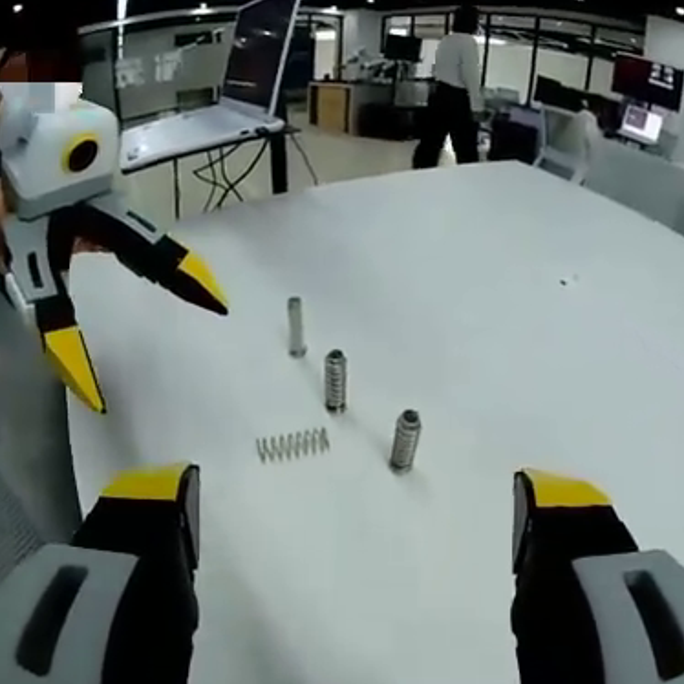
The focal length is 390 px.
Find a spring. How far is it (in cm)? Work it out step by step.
Pixel: (306, 443)
Edges: (258, 451), (327, 439)
Size in the image = √((327 - 258)² + (451 - 439)²) = 70 px
Real size ≈ 5.2 cm
Depth = focal length × real size / size in the image = 390 × 5.2 / 70 = 29.0 cm
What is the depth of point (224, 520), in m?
0.218
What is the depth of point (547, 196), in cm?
80.0
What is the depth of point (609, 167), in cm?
93.7
